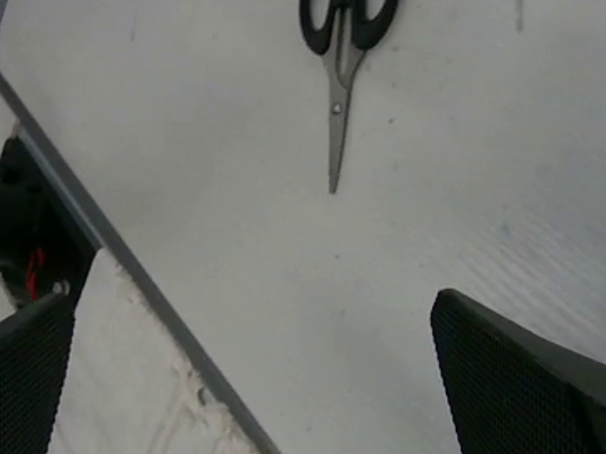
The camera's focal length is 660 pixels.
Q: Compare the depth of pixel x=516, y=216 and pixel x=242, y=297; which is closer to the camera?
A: Closer: pixel x=516, y=216
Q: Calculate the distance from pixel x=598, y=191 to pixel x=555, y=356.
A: Roughly 13.4 cm.
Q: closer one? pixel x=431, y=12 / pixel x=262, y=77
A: Pixel x=431, y=12 is nearer the lens.
